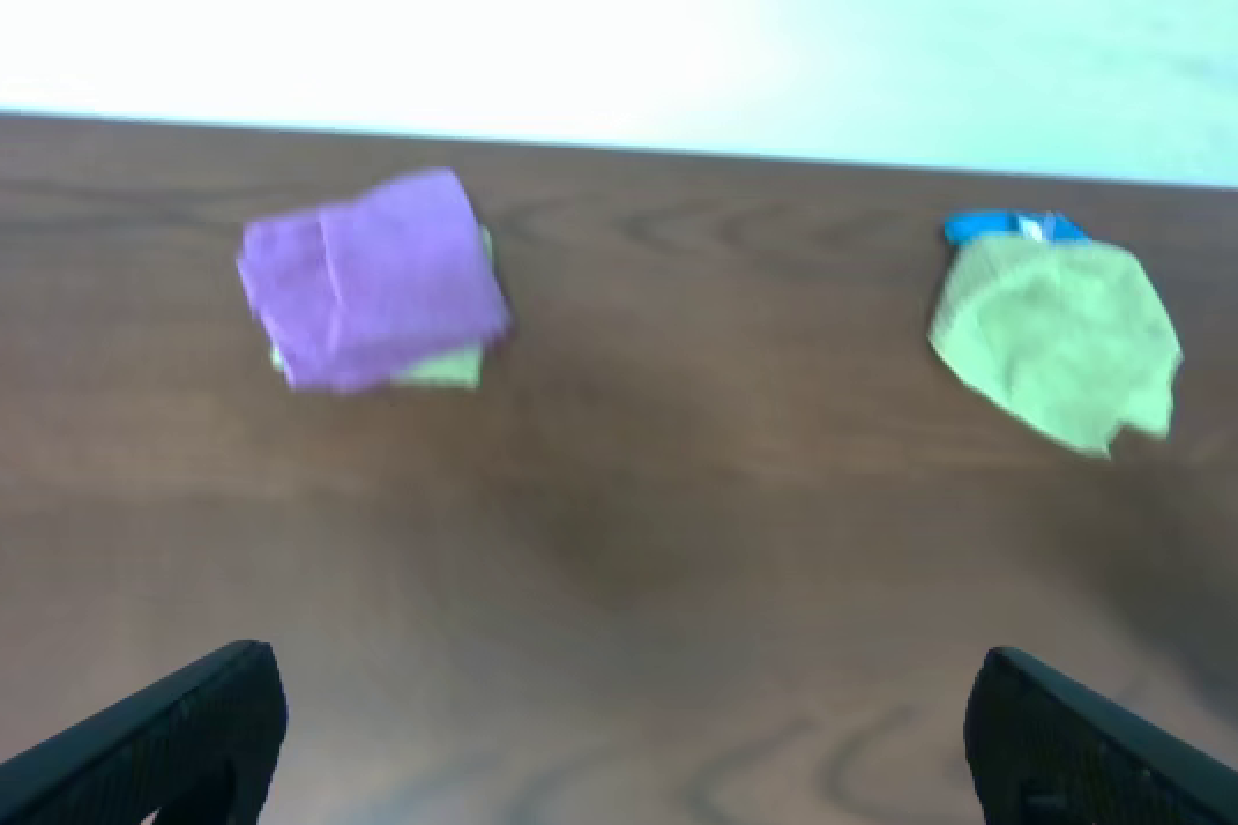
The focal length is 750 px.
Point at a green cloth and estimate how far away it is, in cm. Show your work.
Pixel: (1052, 331)
Endpoints: (935, 320), (1179, 364)
Size in pixels = sqrt((1179 - 935)^2 + (364 - 320)^2) = 248 px
True size: about 21.6 cm
Depth = focal length * true size / size in pixels = 750 * 21.6 / 248 = 65.3 cm
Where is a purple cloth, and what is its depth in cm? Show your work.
Pixel: (368, 273)
Endpoints: (261, 320), (484, 246)
Size in pixels = sqrt((484 - 261)^2 + (320 - 246)^2) = 235 px
True size: about 15.9 cm
Depth = focal length * true size / size in pixels = 750 * 15.9 / 235 = 50.7 cm
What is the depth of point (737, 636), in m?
0.533
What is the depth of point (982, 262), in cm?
69.5
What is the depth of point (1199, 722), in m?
0.564
